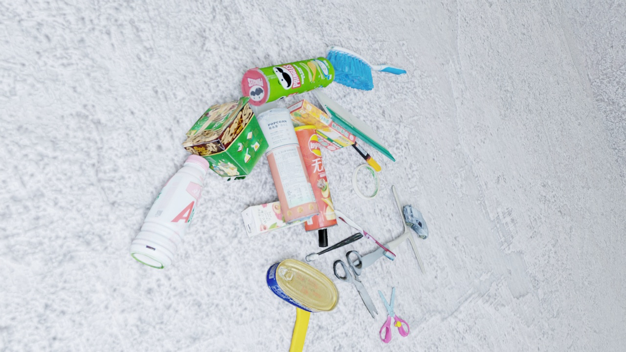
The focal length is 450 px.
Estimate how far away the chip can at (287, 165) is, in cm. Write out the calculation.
Edges: (272, 109), (304, 221)
True span parallel to the image plane ≈ 22.2 cm
Apparent span = √((304 − 272)² + (221 − 109)²) = 116 px
Depth = focal length × true span / apparent span = 450 × 22.2 / 116 = 86.1 cm
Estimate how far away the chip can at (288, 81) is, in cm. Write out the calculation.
Edges: (241, 91), (332, 65)
True span parallel to the image plane ≈ 19.7 cm
Apparent span = √((332 − 241)² + (91 − 65)²) = 95 px
Depth = focal length × true span / apparent span = 450 × 19.7 / 95 = 93.3 cm
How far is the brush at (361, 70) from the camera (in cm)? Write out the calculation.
Edges: (329, 47), (404, 73)
True span parallel to the image plane ≈ 20.3 cm
Apparent span = √((404 − 329)² + (73 − 47)²) = 79 px
Depth = focal length × true span / apparent span = 450 × 20.3 / 79 = 115.6 cm
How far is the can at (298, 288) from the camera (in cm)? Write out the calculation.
Edges: (269, 268), (336, 304)
True span parallel to the image plane ≈ 14.9 cm
Apparent span = √((336 − 269)² + (304 − 268)²) = 76 px
Depth = focal length × true span / apparent span = 450 × 14.9 / 76 = 88.2 cm
